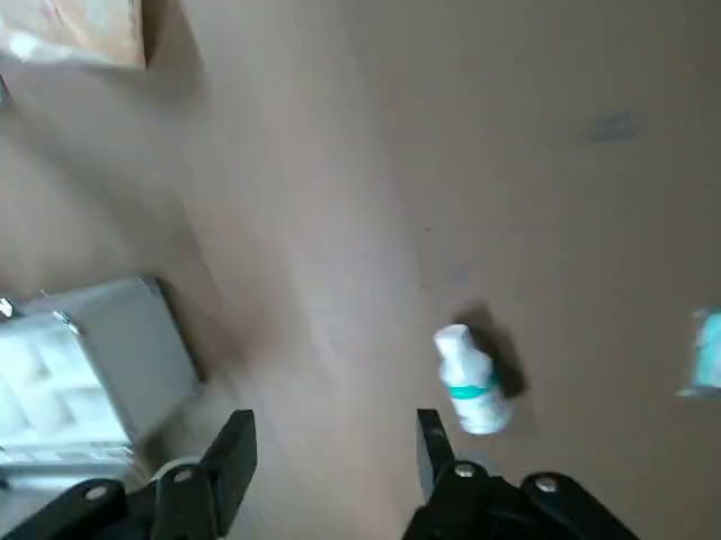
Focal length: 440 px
The approach depth from the fingertips to the disinfectant is about 230 mm.
The side offset from the fingertips to the disinfectant works out to 104 mm right.
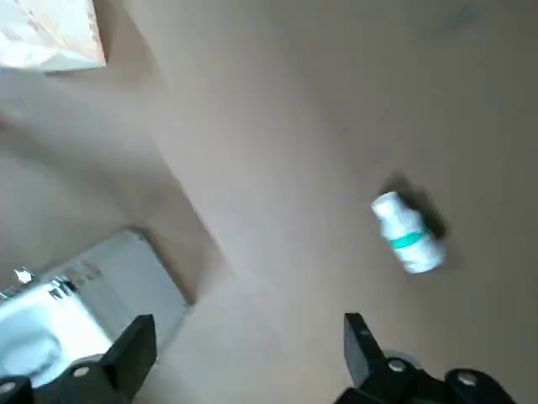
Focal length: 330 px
The approach depth from the fingertips to the disinfectant is about 227 mm.
The side offset from the fingertips to the disinfectant works out to 180 mm right.
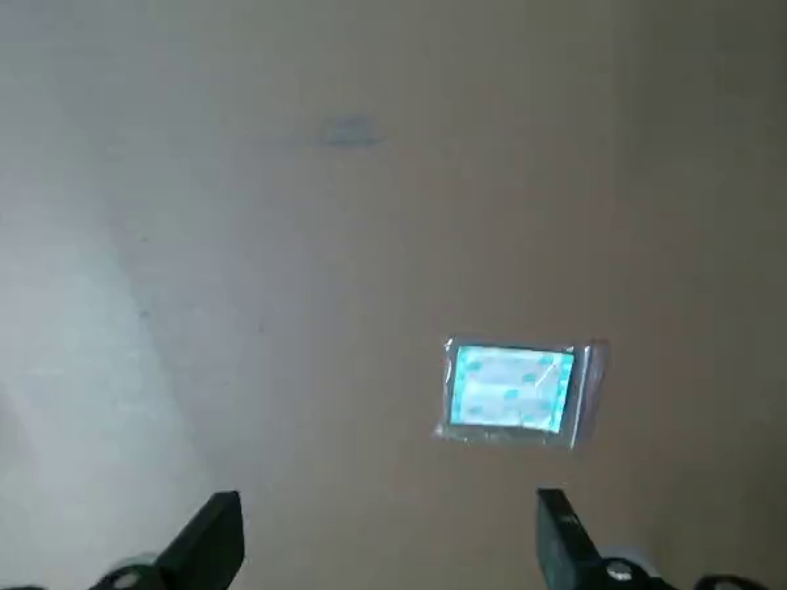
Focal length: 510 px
The approach depth from the fingertips to the small packet @ x=505, y=392 is about 249 mm.
The side offset from the fingertips to the small packet @ x=505, y=392 works out to 75 mm right.
